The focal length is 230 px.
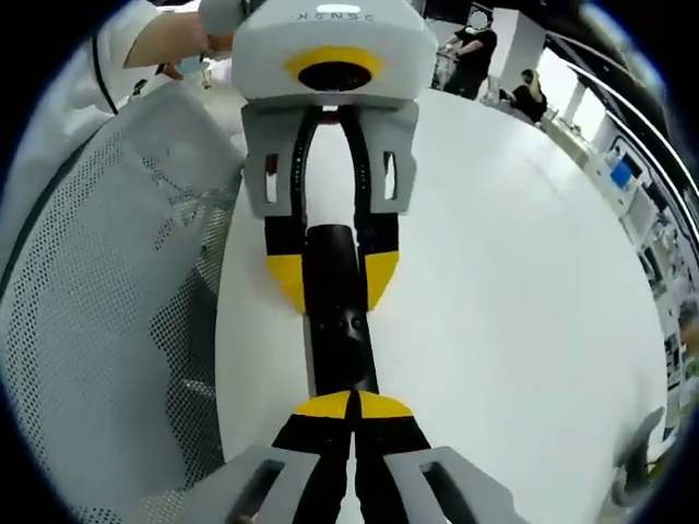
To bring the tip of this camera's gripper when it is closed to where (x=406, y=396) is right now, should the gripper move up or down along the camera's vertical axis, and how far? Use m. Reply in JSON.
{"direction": "down", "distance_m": 0.022}

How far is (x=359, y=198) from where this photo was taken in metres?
0.12

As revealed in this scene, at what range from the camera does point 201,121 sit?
0.18 m

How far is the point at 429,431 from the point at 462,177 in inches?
11.60

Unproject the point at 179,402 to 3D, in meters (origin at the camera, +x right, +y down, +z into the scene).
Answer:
(-0.157, 0.112, 0.147)

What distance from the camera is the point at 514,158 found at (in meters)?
0.34

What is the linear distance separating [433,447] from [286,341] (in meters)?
0.13

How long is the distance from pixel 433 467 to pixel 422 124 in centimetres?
46.9

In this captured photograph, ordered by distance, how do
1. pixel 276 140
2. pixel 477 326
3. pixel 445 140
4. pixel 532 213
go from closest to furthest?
pixel 276 140 → pixel 477 326 → pixel 532 213 → pixel 445 140

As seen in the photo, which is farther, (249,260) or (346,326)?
(249,260)

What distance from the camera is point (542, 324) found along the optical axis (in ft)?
0.54

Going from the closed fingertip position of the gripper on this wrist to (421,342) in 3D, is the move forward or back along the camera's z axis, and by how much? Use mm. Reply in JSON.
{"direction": "forward", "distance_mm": 28}

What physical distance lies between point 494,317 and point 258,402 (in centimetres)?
19.3

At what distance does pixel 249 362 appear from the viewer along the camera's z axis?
5.52 inches

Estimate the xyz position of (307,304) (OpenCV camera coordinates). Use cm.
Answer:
(-2.8, 1.6, 14.9)

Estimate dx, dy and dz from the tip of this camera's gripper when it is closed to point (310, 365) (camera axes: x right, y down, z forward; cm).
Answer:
(-3.7, 0.1, 1.6)

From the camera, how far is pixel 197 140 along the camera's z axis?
189 mm

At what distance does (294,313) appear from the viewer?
160 mm

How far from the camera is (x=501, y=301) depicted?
176mm

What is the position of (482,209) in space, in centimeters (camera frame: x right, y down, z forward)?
(15.8, -8.5, 23.5)

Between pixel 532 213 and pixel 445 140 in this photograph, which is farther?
pixel 445 140

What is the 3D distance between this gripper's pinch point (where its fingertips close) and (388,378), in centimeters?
2.2

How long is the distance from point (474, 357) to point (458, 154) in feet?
1.01

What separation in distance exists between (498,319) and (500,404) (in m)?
0.07

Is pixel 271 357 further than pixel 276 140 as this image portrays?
Yes

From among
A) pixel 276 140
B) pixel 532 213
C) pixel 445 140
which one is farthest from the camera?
pixel 445 140

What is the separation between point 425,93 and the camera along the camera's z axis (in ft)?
1.67
